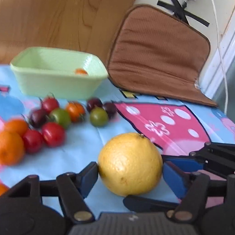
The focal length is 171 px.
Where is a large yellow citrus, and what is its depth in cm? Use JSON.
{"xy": [130, 163], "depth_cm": 13.4}
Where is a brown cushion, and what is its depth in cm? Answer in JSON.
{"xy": [158, 53], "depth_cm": 50.5}
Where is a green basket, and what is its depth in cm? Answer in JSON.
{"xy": [56, 82], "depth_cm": 24.2}
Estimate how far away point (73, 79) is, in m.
0.25
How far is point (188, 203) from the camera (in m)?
0.07
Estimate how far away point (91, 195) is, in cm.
15.6
